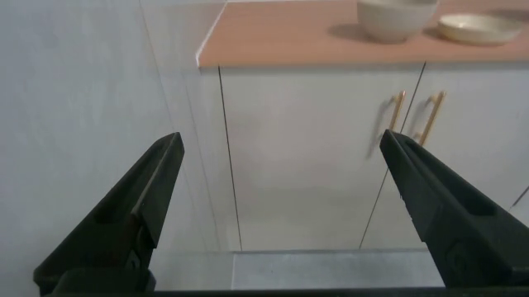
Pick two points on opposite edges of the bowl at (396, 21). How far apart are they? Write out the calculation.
Actual size ≈ 11.8 cm
Edges: (359, 21), (426, 21)
Size in the image = 426 - 359 = 67 px
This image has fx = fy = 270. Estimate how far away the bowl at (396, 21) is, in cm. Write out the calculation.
Distance from the camera = focal length × actual size / size in the image = 270 × 11.8 / 67 = 47.6 cm
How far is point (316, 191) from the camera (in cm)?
72.6
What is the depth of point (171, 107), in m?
0.353
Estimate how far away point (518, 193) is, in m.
0.752
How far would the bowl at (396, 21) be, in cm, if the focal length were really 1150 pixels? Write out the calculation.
Distance from the camera = focal length × actual size / size in the image = 1150 × 11.8 / 67 = 202.5 cm
